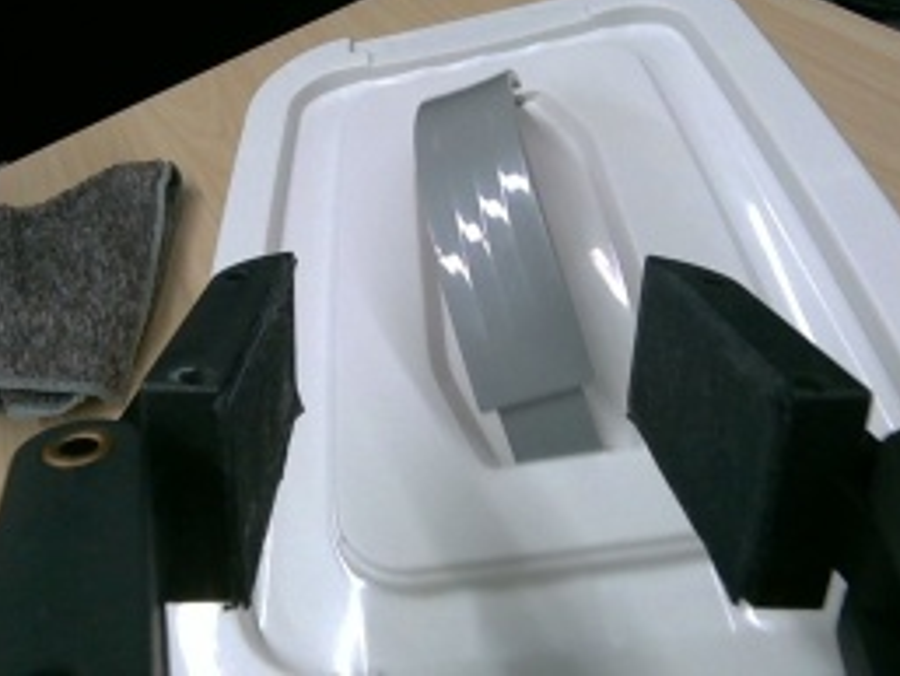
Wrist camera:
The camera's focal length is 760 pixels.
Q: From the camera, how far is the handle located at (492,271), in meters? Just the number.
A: 0.165
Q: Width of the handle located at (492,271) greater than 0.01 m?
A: yes
